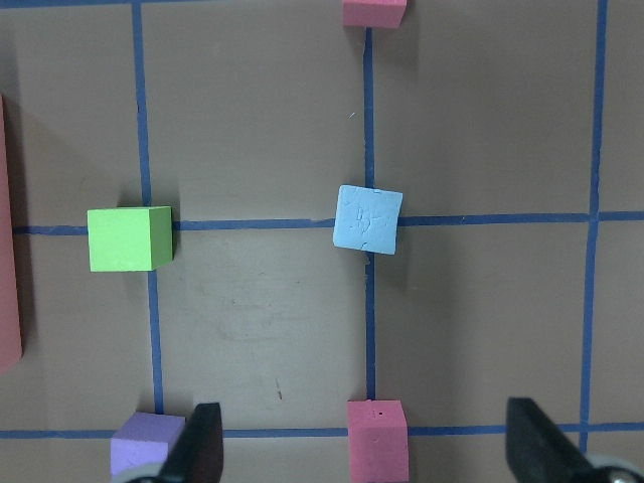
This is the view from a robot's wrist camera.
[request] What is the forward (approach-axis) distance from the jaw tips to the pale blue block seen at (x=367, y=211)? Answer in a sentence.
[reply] The remaining forward travel before the fingers are even with the pale blue block seen at (x=367, y=211) is 292 mm.
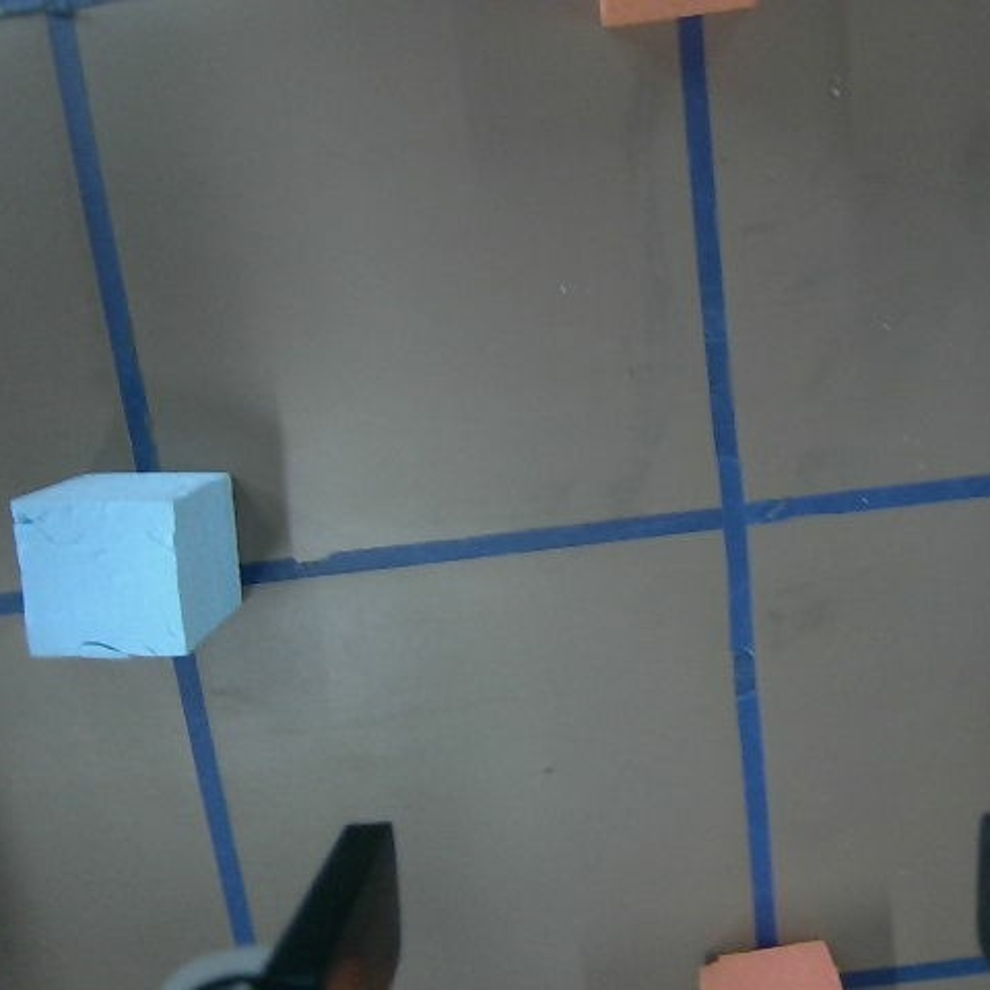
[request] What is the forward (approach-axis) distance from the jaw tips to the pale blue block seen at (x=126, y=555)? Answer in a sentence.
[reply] The remaining forward travel before the fingers are even with the pale blue block seen at (x=126, y=555) is 194 mm.
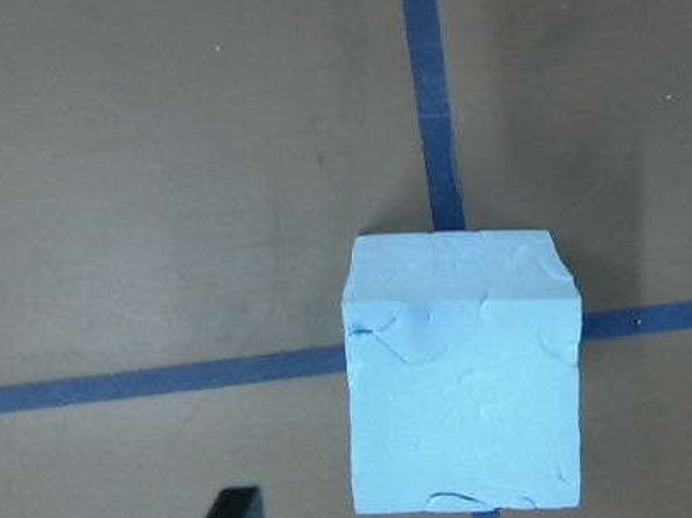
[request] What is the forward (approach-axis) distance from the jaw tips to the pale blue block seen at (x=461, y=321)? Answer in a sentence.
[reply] The remaining forward travel before the fingers are even with the pale blue block seen at (x=461, y=321) is 39 mm.
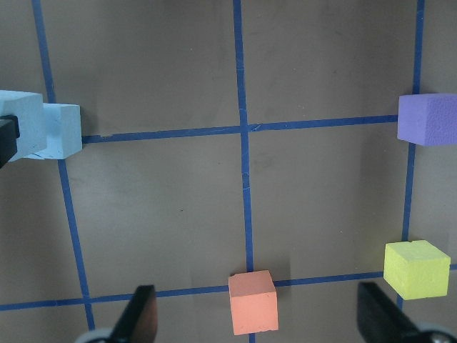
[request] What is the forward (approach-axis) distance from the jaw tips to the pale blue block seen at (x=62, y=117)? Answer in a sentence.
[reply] The remaining forward travel before the fingers are even with the pale blue block seen at (x=62, y=117) is 229 mm.
